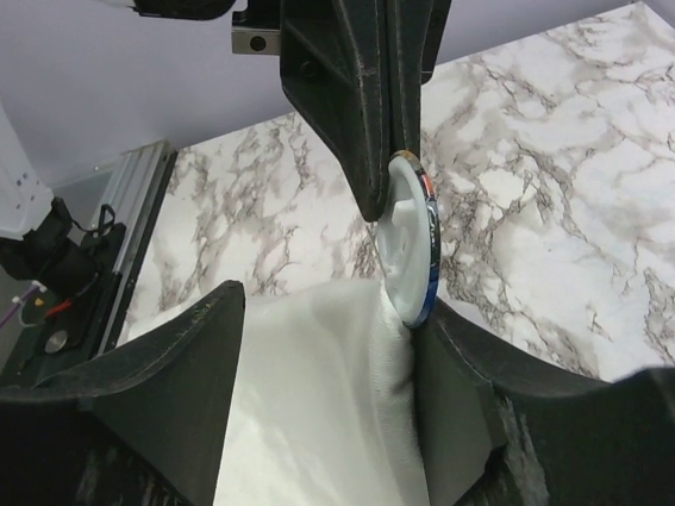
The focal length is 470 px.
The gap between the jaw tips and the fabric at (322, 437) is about 278 millimetres.
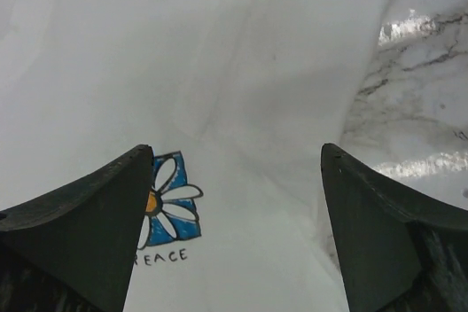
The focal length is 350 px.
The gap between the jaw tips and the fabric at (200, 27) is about 112 millimetres.
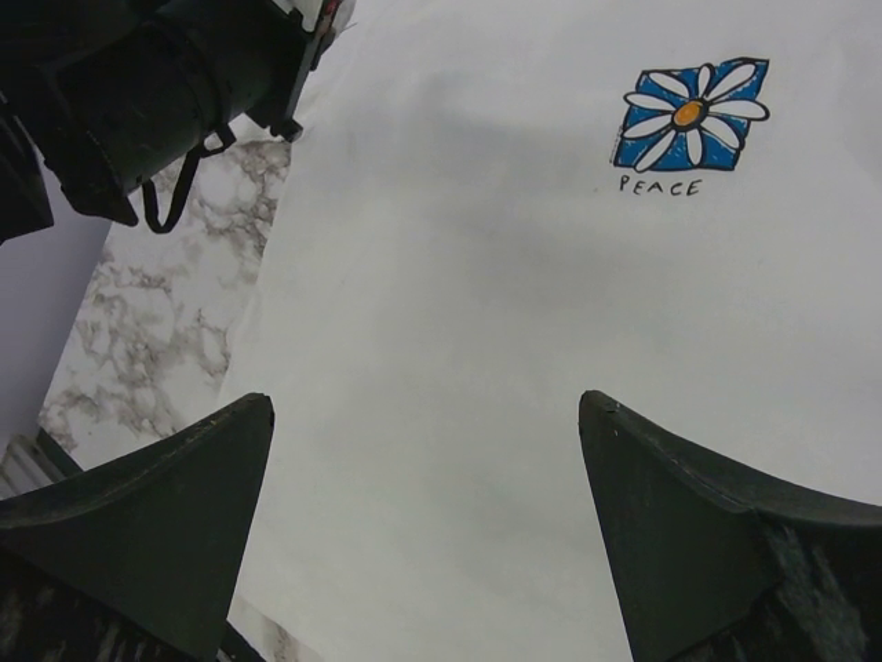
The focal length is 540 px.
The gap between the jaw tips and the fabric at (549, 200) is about 256 millimetres.
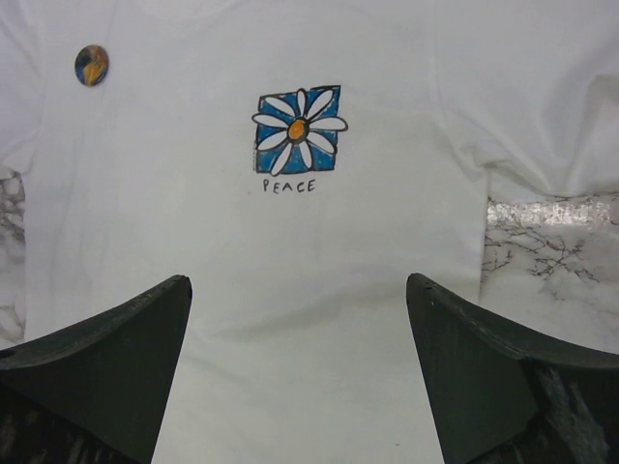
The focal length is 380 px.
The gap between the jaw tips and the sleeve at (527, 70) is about 232 millimetres.
